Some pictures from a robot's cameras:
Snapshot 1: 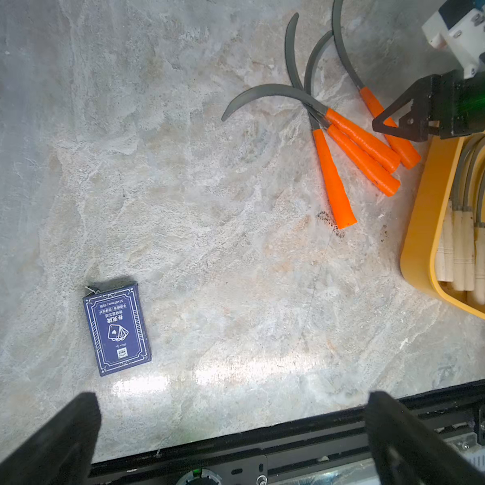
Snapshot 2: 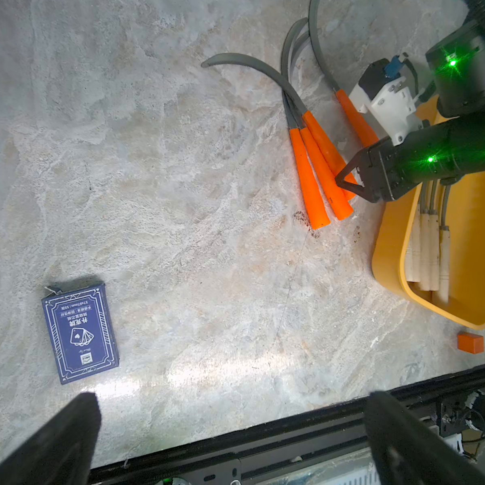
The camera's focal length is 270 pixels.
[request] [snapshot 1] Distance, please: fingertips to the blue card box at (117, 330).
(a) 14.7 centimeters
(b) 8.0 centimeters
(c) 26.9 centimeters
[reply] c
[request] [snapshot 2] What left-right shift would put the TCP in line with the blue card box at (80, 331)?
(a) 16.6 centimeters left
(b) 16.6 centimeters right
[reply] a
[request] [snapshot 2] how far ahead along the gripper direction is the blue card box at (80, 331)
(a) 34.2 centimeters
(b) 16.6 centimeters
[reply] b
